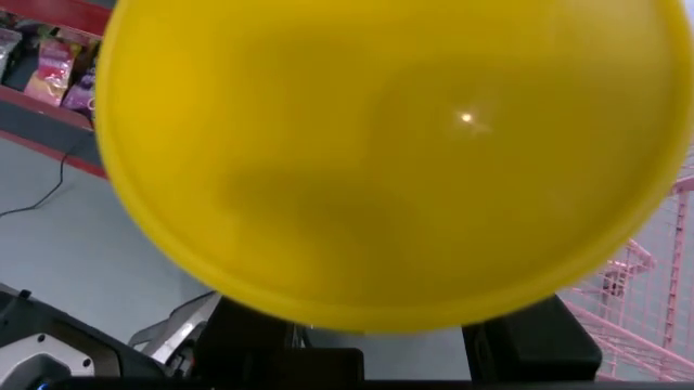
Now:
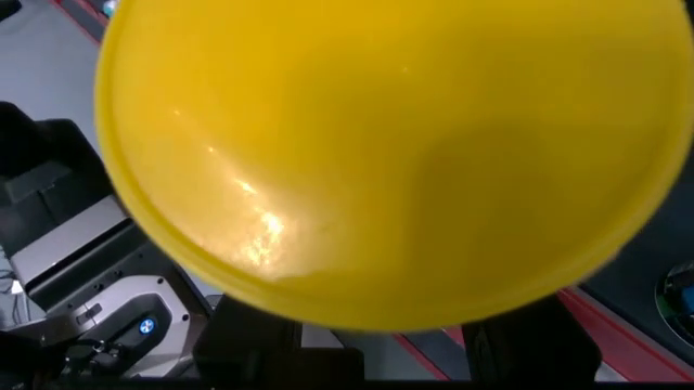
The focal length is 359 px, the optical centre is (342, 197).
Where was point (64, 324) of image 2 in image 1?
out of view
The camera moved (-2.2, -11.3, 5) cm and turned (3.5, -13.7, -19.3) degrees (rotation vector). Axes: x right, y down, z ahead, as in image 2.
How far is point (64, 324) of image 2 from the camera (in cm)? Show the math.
Match in image 1: out of view, so can't triangulate
Depth by eye ≈ 39.9 cm
